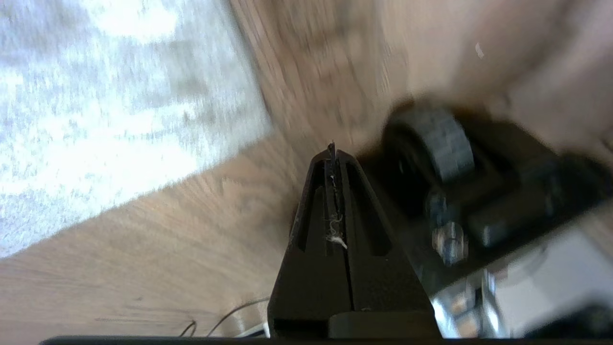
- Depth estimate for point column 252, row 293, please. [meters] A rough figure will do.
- 0.88 m
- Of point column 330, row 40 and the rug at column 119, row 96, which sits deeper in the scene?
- Point column 330, row 40
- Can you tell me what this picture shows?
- A black gripper points down toward a brown floor, with part of a pale mat on the left and a blurry dark object with a wheel-like part on the right.
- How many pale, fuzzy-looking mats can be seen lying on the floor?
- Just one.
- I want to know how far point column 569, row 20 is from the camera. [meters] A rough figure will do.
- 0.47 m
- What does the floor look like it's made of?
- It seems to be made of brown wood or a wood-look material.
